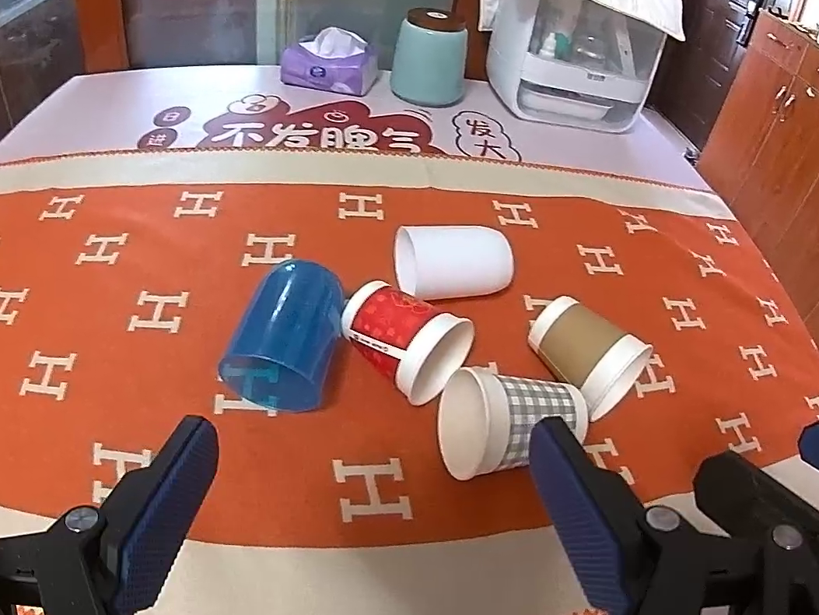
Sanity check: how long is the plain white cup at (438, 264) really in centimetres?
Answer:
Roughly 11 cm
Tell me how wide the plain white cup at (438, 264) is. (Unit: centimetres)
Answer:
Roughly 6 cm
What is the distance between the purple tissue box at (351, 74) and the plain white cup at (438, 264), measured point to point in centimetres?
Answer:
Roughly 44 cm
